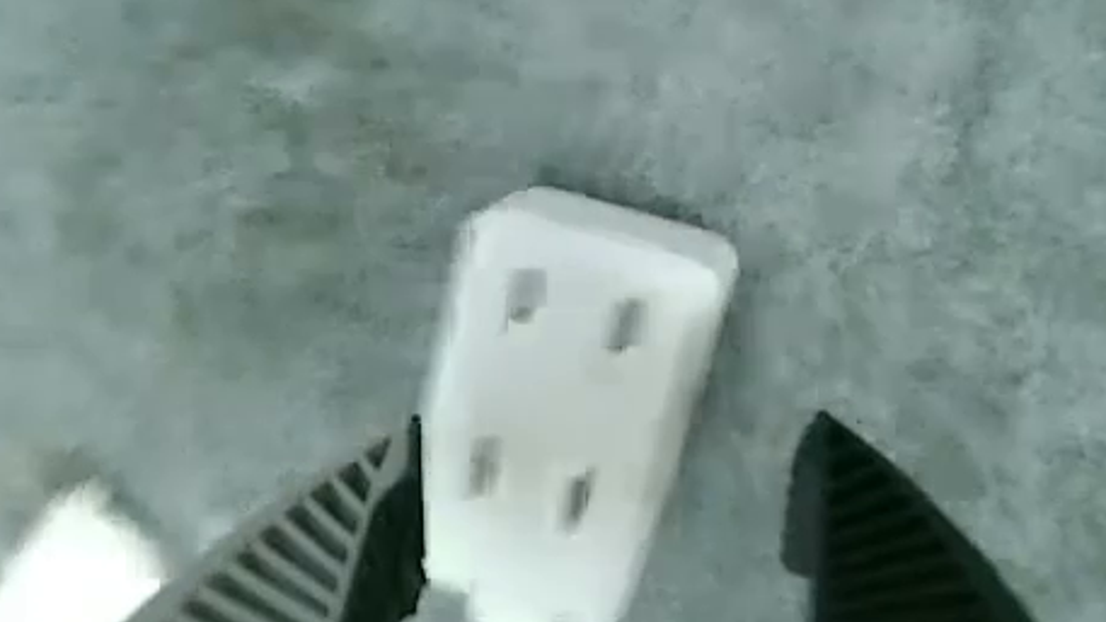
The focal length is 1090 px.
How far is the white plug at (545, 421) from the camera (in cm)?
13.6
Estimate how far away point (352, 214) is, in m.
0.148
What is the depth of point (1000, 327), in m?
0.134
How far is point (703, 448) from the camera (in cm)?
14.6
